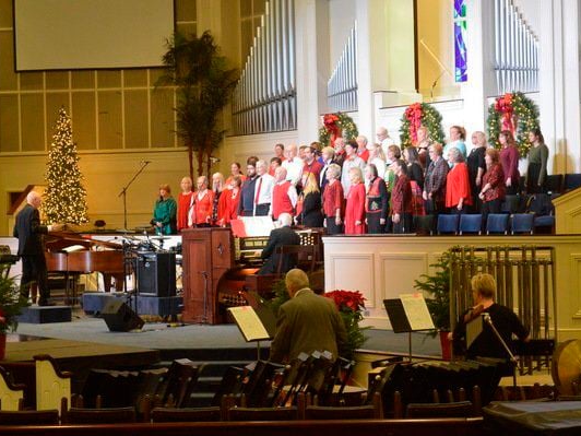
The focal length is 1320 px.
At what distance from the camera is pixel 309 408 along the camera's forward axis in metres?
5.89

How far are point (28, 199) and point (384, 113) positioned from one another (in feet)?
21.7

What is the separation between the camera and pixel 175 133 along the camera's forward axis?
2594cm

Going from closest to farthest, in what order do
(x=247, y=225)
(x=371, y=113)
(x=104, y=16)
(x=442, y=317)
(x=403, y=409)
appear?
(x=403, y=409)
(x=442, y=317)
(x=247, y=225)
(x=371, y=113)
(x=104, y=16)

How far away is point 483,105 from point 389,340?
6706 millimetres

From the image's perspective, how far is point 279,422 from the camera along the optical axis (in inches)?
221

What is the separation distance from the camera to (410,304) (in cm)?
1052

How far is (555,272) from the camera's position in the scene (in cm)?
1157

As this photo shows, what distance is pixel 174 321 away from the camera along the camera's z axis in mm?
15599

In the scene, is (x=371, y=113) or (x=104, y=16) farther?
(x=104, y=16)

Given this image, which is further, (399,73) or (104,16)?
(104,16)

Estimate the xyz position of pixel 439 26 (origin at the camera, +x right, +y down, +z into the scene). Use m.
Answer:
(2.52, -3.24, 22.31)

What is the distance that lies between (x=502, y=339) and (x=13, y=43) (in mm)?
18919

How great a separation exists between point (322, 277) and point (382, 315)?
1.28 m

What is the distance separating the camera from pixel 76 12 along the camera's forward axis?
2574 centimetres

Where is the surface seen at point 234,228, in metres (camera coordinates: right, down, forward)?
(-0.70, 0.14, 16.35)

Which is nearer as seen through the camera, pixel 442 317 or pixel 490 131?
pixel 442 317

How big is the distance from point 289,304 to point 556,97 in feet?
29.7

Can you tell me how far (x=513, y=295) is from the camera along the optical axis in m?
12.2

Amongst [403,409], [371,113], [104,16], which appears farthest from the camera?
[104,16]

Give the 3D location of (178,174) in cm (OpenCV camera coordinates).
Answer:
(-219, -85, 2583)

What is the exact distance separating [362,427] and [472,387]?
1.61 m

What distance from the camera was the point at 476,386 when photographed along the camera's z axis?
21.6 feet
